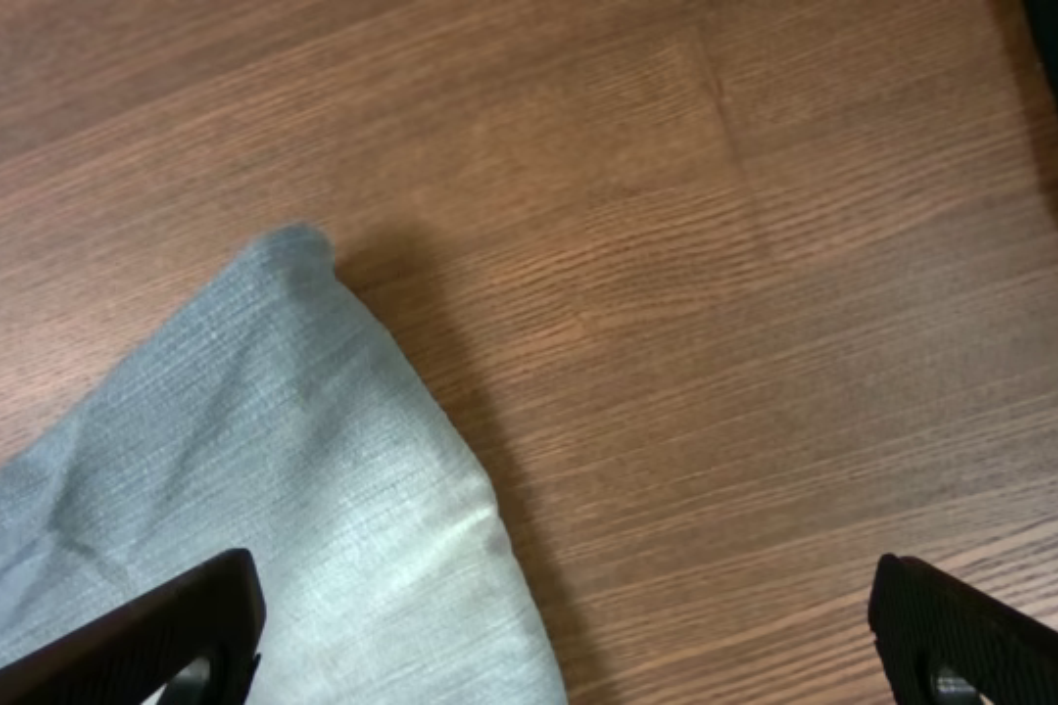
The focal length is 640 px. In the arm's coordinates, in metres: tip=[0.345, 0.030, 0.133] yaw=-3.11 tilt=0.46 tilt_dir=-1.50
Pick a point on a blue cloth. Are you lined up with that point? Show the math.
Blue cloth: at (261, 439)
Spot straight below the gripper: (589, 456)
Gap right in the picture ≈ -0.103 m
Gap up in the picture ≈ 0.009 m
Picture right, in the arm's axes = (cos(yaw), sin(yaw)) = (cos(-3.11), sin(-3.11)) = (-1.000, -0.032)
Picture up, in the arm's axes = (-sin(yaw), cos(yaw)) = (0.032, -1.000)
Move = gap right * picture right + gap up * picture up = -0.103 * (-1.000, -0.032) + 0.009 * (0.032, -1.000) = (0.103, -0.006) m
Goal = tip + move = (0.345, 0.030) + (0.103, -0.006) = (0.448, 0.024) m
Distance to move = sqrt(0.103^2 + (-0.006)^2) = 0.103 m
Lined up (within 0.02 m)? 0.103 >= 0.02, so no
